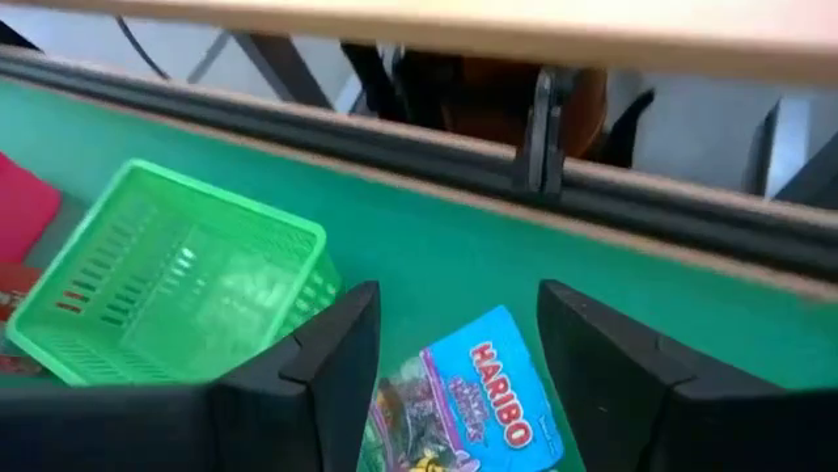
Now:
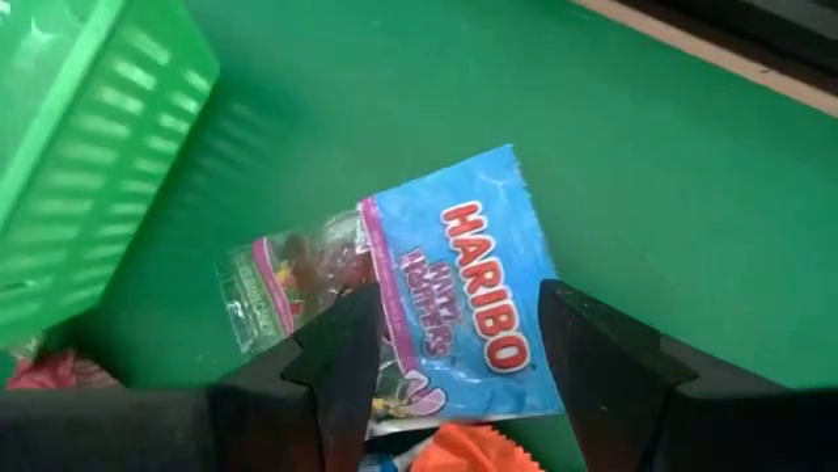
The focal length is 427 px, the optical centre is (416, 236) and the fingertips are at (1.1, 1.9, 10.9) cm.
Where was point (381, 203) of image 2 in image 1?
[433, 349]
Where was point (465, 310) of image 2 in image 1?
[490, 409]
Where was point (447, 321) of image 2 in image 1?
[479, 417]
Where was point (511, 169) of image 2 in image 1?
[507, 320]
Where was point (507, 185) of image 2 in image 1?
[506, 330]
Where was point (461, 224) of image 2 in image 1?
[482, 357]
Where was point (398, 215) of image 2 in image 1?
[444, 355]
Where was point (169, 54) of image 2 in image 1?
[322, 279]
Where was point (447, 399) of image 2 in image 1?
[481, 464]
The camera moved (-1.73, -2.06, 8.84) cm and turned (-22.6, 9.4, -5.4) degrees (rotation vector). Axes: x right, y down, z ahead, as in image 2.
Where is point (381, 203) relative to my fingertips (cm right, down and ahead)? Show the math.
Same point in image 1: (433, 349)
Lens distortion: small
With the camera's turn undone = (433, 349) rotated by (22.6, -9.4, 5.4) degrees = (360, 175)
Parallax in y = 175 - 203 = -28 px
Pixels from centre = 175 - 236 = -61 px
Depth = (focal length * move down - pixels from centre * move ahead) / parallax = (427 * (-2.06) - (-61) * 8.84) / (-28) = (-879.62 - (-539.24)) / (-28) = -340.38 / (-28) = 12.2 cm
Right of the camera = (x - centre x) * depth / focal length = (381 - 416) * 12.2 / 427 = -1.0 cm
Down from the camera = (y - centre y) * depth / focal length = (203 - 236) * 12.2 / 427 = -0.9 cm
Offset = (right, down, depth) - fingertips = (-1.0, -0.9, 12.2) - (1.1, 1.9, 10.9) = (-2.1, -2.8, 1.3) cm
Is that point where the fingertips would close? no
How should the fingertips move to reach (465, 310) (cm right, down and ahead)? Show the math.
Same point in image 1: (490, 409)
Lens distortion: small
With the camera's turn undone = (490, 409) rotated by (22.6, -9.4, 5.4) degrees = (408, 233)
Parallax in y = 233 - 310 = -77 px
Pixels from centre = 233 - 236 = -3 px
Depth = (focal length * move down - pixels from centre * move ahead) / parallax = (427 * (-2.06) - (-3) * 8.84) / (-77) = (-879.62 - (-26.52)) / (-77) = -853.1 / (-77) = 11.1 cm
Right of the camera = (x - centre x) * depth / focal length = (465 - 416) * 11.1 / 427 = 1.3 cm
Down from the camera = (y - centre y) * depth / focal length = (310 - 236) * 11.1 / 427 = 1.9 cm
Offset = (right, down, depth) - fingertips = (1.3, 1.9, 11.1) - (1.1, 1.9, 10.9) = (0.2, 0.0, 0.2) cm
Is that point where the fingertips would close? yes
